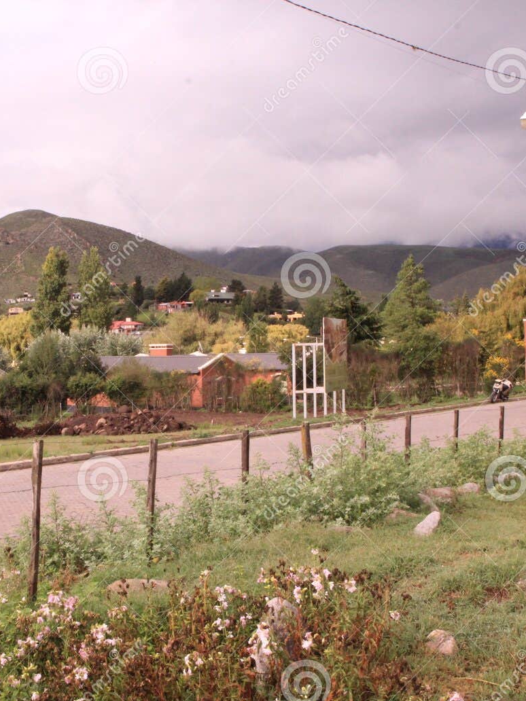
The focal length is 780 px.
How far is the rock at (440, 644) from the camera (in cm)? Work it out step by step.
Edges: (426, 643), (457, 643)
Physical size ≈ 20.4 cm
Size in pixels = 457 - 426 = 31 px
Distance from the camera = focal length × physical size / size in pixels = 780 × 20.4 / 31 = 513.3 cm
